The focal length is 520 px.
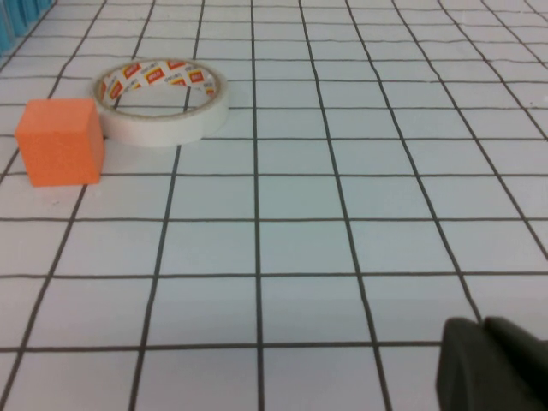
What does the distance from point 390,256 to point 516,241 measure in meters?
0.067

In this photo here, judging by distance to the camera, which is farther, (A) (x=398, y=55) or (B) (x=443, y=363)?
(A) (x=398, y=55)

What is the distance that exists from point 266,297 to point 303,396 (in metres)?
0.048

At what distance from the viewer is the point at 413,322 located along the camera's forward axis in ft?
0.731

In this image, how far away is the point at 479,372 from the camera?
89 mm

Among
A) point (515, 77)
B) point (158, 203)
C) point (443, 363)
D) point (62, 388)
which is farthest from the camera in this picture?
point (515, 77)

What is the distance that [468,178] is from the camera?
0.986 feet

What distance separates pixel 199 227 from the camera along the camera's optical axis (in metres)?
0.259

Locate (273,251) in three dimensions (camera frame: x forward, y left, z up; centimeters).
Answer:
(25.0, -0.3, -1.9)

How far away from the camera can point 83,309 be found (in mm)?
219

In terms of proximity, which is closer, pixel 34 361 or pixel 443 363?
pixel 443 363

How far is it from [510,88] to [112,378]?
33.7cm

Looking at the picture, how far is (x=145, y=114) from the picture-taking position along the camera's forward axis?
0.334 metres

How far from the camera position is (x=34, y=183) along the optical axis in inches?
10.77

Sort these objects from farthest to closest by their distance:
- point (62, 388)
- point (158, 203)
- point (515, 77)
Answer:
point (515, 77) → point (158, 203) → point (62, 388)

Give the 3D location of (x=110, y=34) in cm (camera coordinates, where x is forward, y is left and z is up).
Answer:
(41.9, 12.6, 14.2)

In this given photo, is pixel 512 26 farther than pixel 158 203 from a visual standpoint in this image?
Yes

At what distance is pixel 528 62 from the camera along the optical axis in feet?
1.363

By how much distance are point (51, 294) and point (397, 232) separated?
16.6 centimetres

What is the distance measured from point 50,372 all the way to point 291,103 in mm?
229

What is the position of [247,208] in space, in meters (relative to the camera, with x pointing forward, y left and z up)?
(0.271, 0.010, 0.002)

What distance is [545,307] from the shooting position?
0.232 meters

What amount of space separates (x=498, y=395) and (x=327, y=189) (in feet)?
0.686
